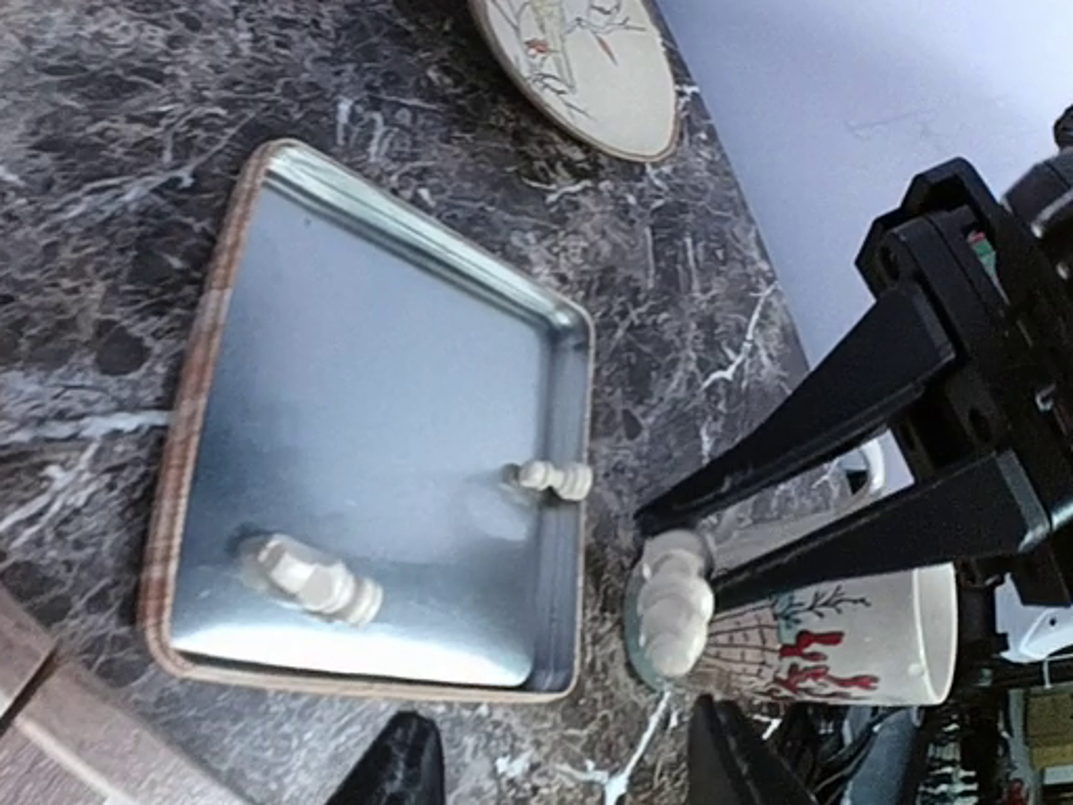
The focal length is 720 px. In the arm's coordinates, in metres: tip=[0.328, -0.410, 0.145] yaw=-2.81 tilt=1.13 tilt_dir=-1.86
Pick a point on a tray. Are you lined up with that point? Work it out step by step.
Tray: at (374, 365)
Spot straight below the gripper: (217, 682)
Error right in the image ~ 0.053 m
Error up in the image ~ 0.108 m
Image right, in the arm's axes = (cos(yaw), sin(yaw)) = (cos(-2.81), sin(-2.81)) = (-0.946, -0.326)
Image up, in the arm's axes = (-sin(yaw), cos(yaw)) = (0.326, -0.946)
Move = error right * image right + error up * image up = 0.053 * (-0.946, -0.326) + 0.108 * (0.326, -0.946) = (-0.015, -0.119) m
Goal = tip + move = (0.328, -0.410) + (-0.015, -0.119) = (0.313, -0.529) m
Length of the move = sqrt((-0.015)**2 + (-0.119)**2) = 0.120 m
Lined up (within 0.02 m)? 0.120 >= 0.02, so no
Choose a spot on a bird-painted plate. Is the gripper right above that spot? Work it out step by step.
Bird-painted plate: at (560, 13)
Spot straight below the gripper: (217, 682)
Error right in the image ~ 0.137 m
Error up in the image ~ 0.352 m
Image right, in the arm's axes = (cos(yaw), sin(yaw)) = (cos(-2.81), sin(-2.81)) = (-0.946, -0.326)
Image up, in the arm's axes = (-sin(yaw), cos(yaw)) = (0.326, -0.946)
Move = error right * image right + error up * image up = 0.137 * (-0.946, -0.326) + 0.352 * (0.326, -0.946) = (-0.015, -0.378) m
Goal = tip + move = (0.328, -0.410) + (-0.015, -0.378) = (0.313, -0.788) m
Length of the move = sqrt((-0.015)**2 + (-0.378)**2) = 0.378 m
Lined up (within 0.02 m)? 0.378 >= 0.02, so no
